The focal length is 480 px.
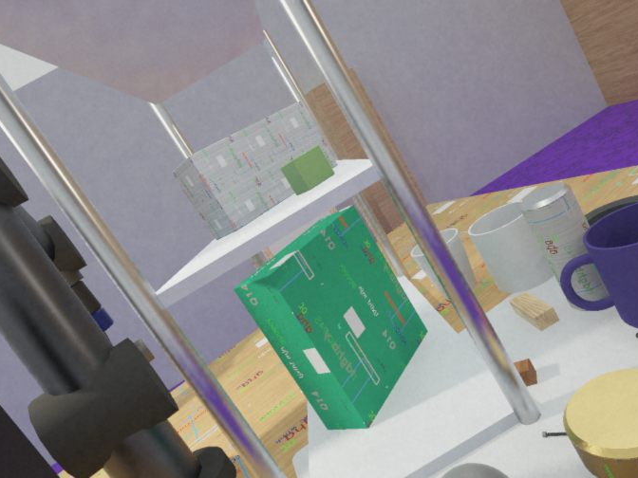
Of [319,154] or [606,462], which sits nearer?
[606,462]

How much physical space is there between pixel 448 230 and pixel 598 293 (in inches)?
10.85

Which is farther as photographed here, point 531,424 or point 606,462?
point 531,424

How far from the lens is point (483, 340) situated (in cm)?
38.8

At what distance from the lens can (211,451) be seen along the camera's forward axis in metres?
0.625

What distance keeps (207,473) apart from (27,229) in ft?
1.154

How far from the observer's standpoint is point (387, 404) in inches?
20.95

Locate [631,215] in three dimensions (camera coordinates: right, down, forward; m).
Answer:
(0.312, -0.023, 0.460)

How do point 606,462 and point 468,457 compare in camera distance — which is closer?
point 606,462

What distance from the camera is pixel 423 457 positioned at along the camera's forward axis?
42.3 centimetres

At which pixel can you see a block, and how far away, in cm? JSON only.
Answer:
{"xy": [308, 171], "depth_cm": 50.8}

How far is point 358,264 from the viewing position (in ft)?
1.891

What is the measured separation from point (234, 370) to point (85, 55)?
2.185 feet

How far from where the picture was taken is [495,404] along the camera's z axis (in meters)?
0.431

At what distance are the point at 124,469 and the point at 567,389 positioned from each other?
0.469 meters

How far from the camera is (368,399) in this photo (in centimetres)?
52.3

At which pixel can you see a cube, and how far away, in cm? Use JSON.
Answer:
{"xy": [526, 372], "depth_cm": 44.0}

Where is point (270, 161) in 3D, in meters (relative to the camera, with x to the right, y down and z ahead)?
(-0.060, -0.097, 0.607)

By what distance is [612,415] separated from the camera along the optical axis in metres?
0.318
